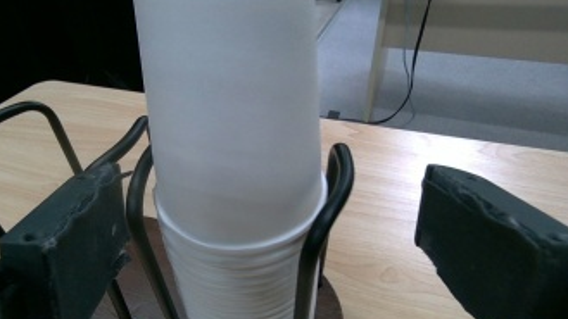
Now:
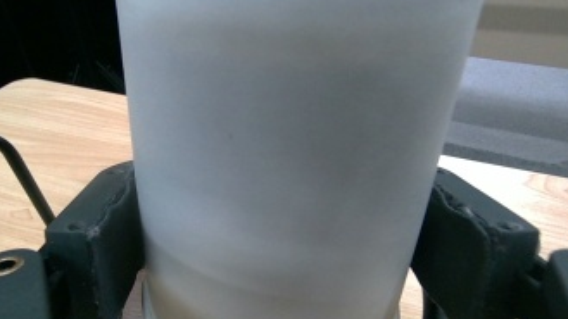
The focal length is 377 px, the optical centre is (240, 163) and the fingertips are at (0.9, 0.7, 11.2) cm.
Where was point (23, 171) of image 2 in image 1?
[62, 135]
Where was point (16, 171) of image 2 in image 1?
[57, 135]
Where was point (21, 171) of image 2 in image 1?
[61, 135]
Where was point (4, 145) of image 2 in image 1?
[47, 111]
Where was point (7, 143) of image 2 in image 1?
[50, 111]
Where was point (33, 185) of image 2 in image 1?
[70, 149]
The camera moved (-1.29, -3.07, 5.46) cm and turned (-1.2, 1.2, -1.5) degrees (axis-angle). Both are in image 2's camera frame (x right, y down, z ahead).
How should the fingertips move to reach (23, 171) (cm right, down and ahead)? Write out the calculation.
In image 1: (62, 135)
Lens distortion: small
Corrected for the turn = (62, 135) rotated by (1.2, -1.2, 1.5) degrees = (53, 122)
Shift in y = 122 - 171 = -49 px
Pixels from centre = 122 - 163 = -41 px
Depth = (focal length × move down - pixels from centre × move ahead) / shift = (377 × (-3.07) - (-41) × 5.46) / (-49) = (-1157.39 - (-223.86)) / (-49) = -933.53 / (-49) = 19.1 cm
Right of the camera = (x - centre x) × depth / focal length = (23 - 240) × 19.1 / 377 = -11.0 cm
Down from the camera = (y - centre y) × depth / focal length = (171 - 163) × 19.1 / 377 = 0.4 cm
Offset = (right, down, depth) - fingertips = (-11.0, 0.4, 19.1) - (0.9, 0.7, 11.2) = (-11.9, -0.3, 7.9) cm
Between the fingers? no
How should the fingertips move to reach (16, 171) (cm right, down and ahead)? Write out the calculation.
In image 1: (57, 135)
Lens distortion: small
Corrected for the turn = (57, 135) rotated by (1.2, -1.2, 1.5) degrees = (48, 122)
Shift in y = 122 - 171 = -49 px
Pixels from centre = 122 - 163 = -41 px
Depth = (focal length × move down - pixels from centre × move ahead) / shift = (377 × (-3.07) - (-41) × 5.46) / (-49) = (-1157.39 - (-223.86)) / (-49) = -933.53 / (-49) = 19.1 cm
Right of the camera ≈ -11.5 cm
Down from the camera ≈ 0.4 cm
Offset = (right, down, depth) - fingertips = (-11.5, 0.4, 19.1) - (0.9, 0.7, 11.2) = (-12.4, -0.3, 7.9) cm
Between the fingers? no
